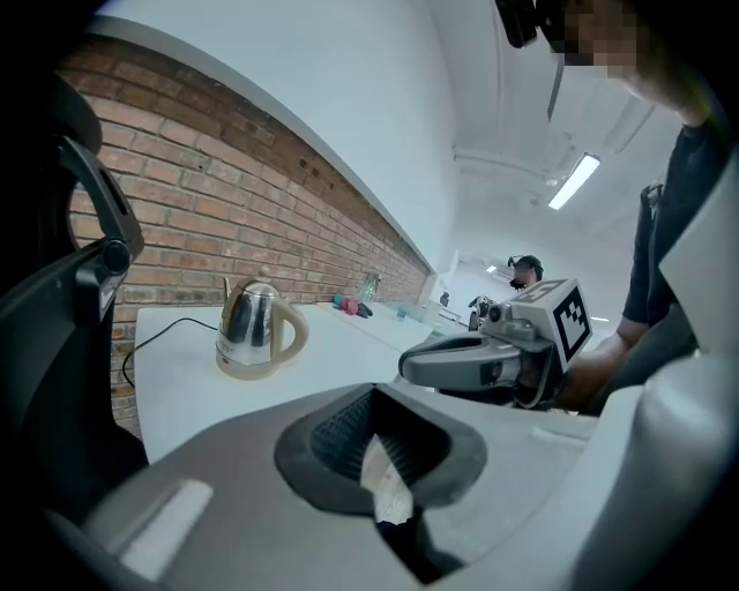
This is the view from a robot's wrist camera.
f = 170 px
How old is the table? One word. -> Unknown
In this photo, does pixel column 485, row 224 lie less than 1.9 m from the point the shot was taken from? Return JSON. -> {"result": false}
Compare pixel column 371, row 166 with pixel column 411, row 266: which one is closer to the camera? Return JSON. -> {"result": "pixel column 371, row 166"}
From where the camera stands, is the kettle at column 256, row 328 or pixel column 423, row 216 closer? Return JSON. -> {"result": "kettle at column 256, row 328"}
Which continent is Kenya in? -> Kenya is in Africa.
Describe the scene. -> A shiny metal kettle with a cream handle and base stands on a white table beside a brick wall. Gripper parts fill the foreground, and on the right someone in dark clothing is by another gripper device with a black-and-white marker. Further back there are a few small items on the table and another person wearing a dark cap.
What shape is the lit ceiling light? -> It is a long, thin rectangle.
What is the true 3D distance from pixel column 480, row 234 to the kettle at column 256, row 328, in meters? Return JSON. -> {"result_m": 3.91}
